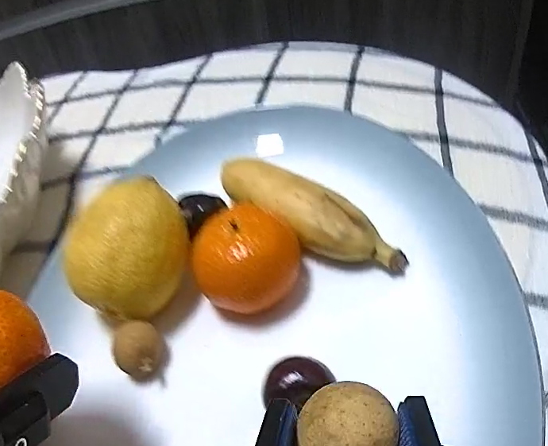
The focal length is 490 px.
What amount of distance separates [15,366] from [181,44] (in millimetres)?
797

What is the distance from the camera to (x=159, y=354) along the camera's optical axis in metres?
0.204

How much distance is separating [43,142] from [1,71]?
771 mm

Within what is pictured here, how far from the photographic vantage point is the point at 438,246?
220 mm

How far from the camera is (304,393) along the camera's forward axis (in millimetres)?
167

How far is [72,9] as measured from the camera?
0.778 meters

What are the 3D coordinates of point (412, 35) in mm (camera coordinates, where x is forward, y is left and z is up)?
(791, -230, 334)

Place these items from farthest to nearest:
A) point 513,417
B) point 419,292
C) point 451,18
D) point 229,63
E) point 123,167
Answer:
point 451,18
point 229,63
point 123,167
point 419,292
point 513,417

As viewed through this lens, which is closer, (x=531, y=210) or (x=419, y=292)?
(x=419, y=292)

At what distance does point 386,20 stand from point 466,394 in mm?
742

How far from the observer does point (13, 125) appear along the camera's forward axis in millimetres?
320

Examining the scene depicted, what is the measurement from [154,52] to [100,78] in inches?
18.58

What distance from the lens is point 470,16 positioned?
0.747 meters

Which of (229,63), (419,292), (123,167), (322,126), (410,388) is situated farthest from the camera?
(229,63)

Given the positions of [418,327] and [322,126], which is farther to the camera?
[322,126]

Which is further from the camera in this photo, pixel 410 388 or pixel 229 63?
pixel 229 63

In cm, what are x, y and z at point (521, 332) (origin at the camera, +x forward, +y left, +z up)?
(17.0, -9.6, -4.2)

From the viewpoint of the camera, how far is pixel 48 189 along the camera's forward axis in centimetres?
31.5

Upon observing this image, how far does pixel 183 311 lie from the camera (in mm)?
227

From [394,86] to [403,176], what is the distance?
11.6 centimetres

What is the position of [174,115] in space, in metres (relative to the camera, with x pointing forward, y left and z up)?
(0.345, 0.073, 0.078)

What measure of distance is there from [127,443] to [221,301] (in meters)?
0.074

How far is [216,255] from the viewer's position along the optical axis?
203mm
